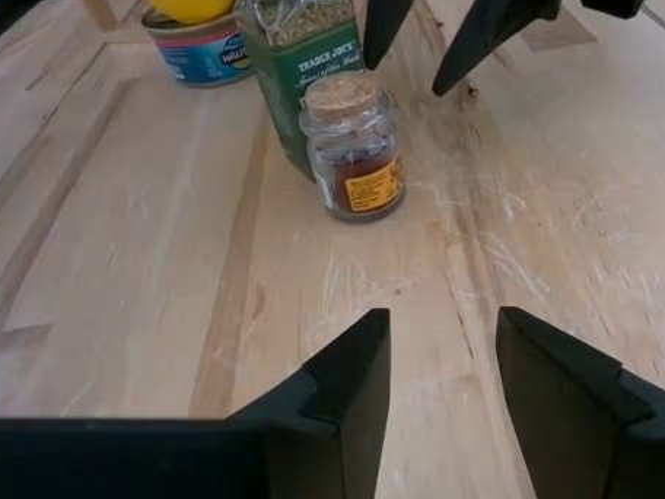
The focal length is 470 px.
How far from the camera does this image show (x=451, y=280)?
18.9 cm

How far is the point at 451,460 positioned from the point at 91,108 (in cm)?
36.0

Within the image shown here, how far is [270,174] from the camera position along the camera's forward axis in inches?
10.52

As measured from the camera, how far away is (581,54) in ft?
0.941

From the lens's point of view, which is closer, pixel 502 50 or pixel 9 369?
pixel 9 369

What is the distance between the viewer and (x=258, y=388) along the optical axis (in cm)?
17.7

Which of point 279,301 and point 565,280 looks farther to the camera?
point 279,301

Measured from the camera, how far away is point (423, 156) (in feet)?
0.816

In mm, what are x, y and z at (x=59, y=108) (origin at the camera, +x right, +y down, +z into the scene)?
(-206, -107, 386)

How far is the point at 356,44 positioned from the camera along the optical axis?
0.739 feet

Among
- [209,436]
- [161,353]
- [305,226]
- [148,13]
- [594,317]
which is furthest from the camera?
[148,13]

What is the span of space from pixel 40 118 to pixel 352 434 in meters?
0.402

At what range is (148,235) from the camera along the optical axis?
9.99 inches

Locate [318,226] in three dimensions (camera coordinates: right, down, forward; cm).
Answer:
(-0.6, -1.1, 22.9)

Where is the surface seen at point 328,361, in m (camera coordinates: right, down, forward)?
(0.000, 0.018, 0.078)

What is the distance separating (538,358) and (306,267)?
14.4 centimetres

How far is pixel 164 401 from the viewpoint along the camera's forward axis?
0.182 meters

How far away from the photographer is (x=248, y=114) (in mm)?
319

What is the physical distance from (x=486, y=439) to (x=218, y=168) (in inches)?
8.24

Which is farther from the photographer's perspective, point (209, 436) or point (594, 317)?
point (594, 317)

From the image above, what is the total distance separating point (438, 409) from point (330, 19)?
170mm

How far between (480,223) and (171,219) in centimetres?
15.9

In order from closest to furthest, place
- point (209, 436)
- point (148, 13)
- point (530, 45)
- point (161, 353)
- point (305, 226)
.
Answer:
point (209, 436), point (161, 353), point (305, 226), point (530, 45), point (148, 13)
